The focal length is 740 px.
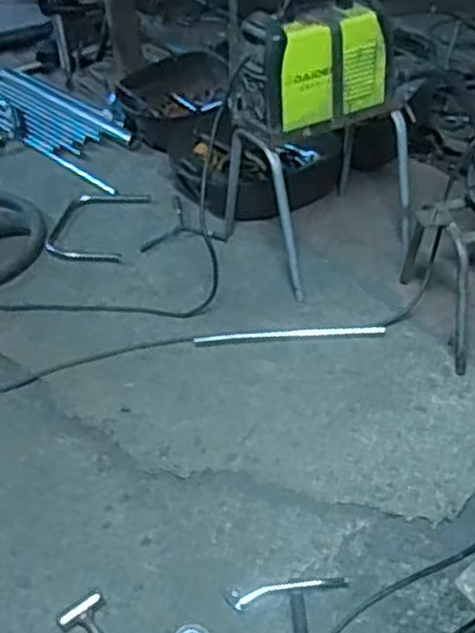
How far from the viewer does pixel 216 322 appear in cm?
162.4

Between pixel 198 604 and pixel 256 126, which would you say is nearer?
pixel 198 604

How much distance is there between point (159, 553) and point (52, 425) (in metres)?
0.373

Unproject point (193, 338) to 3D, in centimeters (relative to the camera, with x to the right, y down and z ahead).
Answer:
(-9.4, 4.9, 159.7)

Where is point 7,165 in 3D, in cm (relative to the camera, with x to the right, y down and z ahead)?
(-65.1, -42.3, 218.9)

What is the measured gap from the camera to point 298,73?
142.0cm

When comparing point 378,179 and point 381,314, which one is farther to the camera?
point 378,179

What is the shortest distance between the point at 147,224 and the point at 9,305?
40.0 cm

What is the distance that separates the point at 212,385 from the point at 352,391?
28.1cm

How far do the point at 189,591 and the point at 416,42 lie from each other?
5.035 ft

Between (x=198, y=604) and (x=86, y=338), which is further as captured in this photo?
(x=86, y=338)

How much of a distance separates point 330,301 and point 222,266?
0.276 metres

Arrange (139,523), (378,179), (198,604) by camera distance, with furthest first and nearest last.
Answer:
(378,179) → (139,523) → (198,604)

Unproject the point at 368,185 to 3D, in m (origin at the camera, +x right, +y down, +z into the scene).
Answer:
(0.354, -0.351, 2.006)

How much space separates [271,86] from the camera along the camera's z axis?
4.692ft

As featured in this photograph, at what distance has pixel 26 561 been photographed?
49.84 inches

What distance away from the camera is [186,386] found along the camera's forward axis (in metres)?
1.486

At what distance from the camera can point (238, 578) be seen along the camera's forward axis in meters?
1.199

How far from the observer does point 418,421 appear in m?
1.358

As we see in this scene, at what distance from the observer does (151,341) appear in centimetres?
160.6

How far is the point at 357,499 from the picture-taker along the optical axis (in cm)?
126.8

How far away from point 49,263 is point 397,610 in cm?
114.6

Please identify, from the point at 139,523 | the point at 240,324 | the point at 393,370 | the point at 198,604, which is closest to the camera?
the point at 198,604
